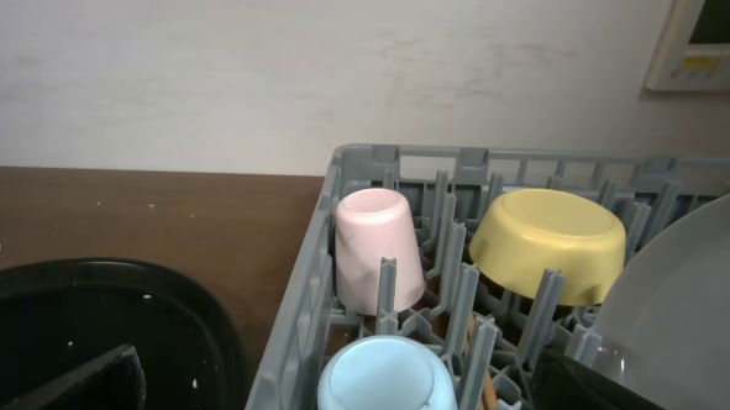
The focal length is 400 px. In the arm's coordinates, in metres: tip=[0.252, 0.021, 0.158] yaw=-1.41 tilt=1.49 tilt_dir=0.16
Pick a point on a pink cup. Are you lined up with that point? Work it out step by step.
Pink cup: at (374, 226)
Where the gripper would land if lowered straight down: below the image
Gap right in the image ≈ 0.029 m
Gap up in the image ≈ 0.193 m
Image right, in the arm's axes = (cos(yaw), sin(yaw)) = (cos(-1.41), sin(-1.41)) = (0.160, -0.987)
Image up, in the arm's axes = (-sin(yaw), cos(yaw)) = (0.987, 0.160)
Move = gap right × image right + gap up × image up = 0.029 × (0.160, -0.987) + 0.193 × (0.987, 0.160) = (0.195, 0.002) m
Target = tip + move = (0.252, 0.021) + (0.195, 0.002) = (0.447, 0.023) m
Length of the move = √(0.195² + 0.002²) = 0.195 m
Lined up (within 0.02 m)? 0.195 ≥ 0.02, so no
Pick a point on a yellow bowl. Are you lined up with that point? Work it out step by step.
Yellow bowl: at (547, 229)
Where the gripper would land if lowered straight down: below the image
Gap right in the image ≈ 0.157 m
Gap up in the image ≈ 0.189 m
Image right, in the arm's axes = (cos(yaw), sin(yaw)) = (cos(-1.41), sin(-1.41)) = (0.160, -0.987)
Image up, in the arm's axes = (-sin(yaw), cos(yaw)) = (0.987, 0.160)
Move = gap right × image right + gap up × image up = 0.157 × (0.160, -0.987) + 0.189 × (0.987, 0.160) = (0.212, -0.125) m
Target = tip + move = (0.252, 0.021) + (0.212, -0.125) = (0.464, -0.104) m
Length of the move = √(0.212² + (-0.125)²) = 0.246 m
Lined up (within 0.02 m)? 0.246 ≥ 0.02, so no
